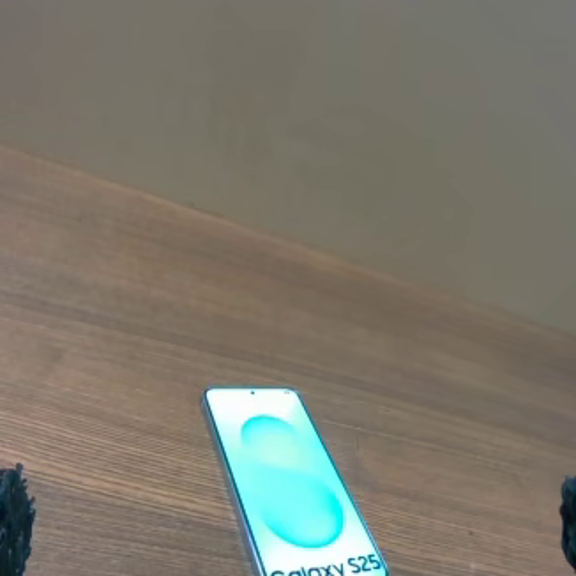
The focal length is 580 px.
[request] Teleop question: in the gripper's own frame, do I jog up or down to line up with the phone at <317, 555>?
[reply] down
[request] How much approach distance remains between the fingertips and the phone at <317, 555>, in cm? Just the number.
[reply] 13.4
